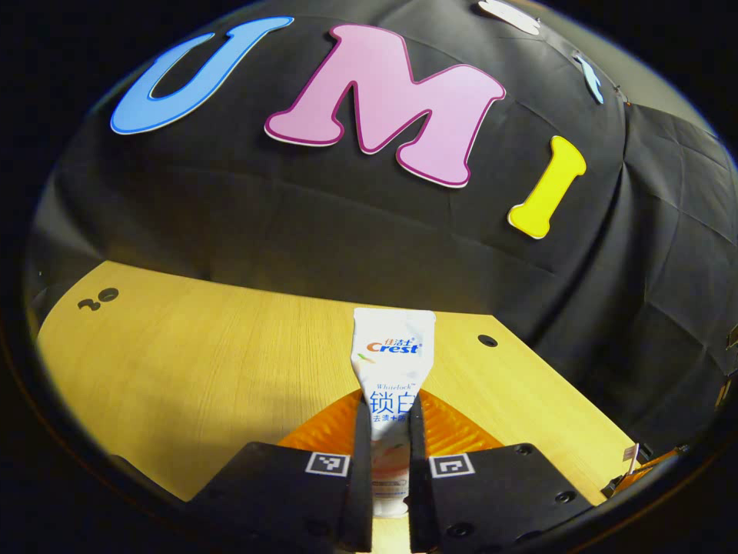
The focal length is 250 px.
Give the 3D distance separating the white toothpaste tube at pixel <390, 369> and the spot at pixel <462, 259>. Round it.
About 43 centimeters.
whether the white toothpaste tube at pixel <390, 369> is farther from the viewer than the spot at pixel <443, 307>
No.
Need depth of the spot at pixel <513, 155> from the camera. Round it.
About 37 centimeters.
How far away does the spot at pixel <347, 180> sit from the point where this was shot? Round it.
About 37 centimeters.
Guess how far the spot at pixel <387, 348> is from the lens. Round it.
About 13 centimeters.
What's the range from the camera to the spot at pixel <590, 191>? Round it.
About 43 centimeters.
